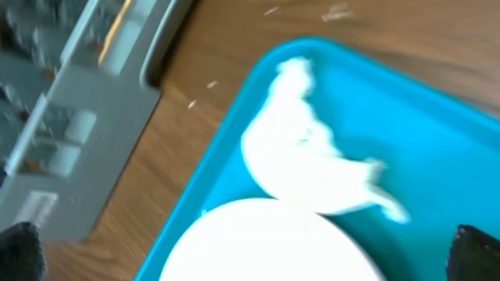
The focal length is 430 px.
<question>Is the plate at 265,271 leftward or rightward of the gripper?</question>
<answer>Horizontally, the plate at 265,271 is offset from the gripper to the right.</answer>
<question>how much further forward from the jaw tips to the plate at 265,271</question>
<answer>Counting only the direction the gripper points, the plate at 265,271 is ahead of the jaw tips by 15.0 centimetres.</answer>
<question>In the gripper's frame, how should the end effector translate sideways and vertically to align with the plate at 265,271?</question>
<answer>In the gripper's own frame, pointing the fingers straight at the plate at 265,271 calls for a shift of 1.5 centimetres to the right and 17.0 centimetres down.</answer>
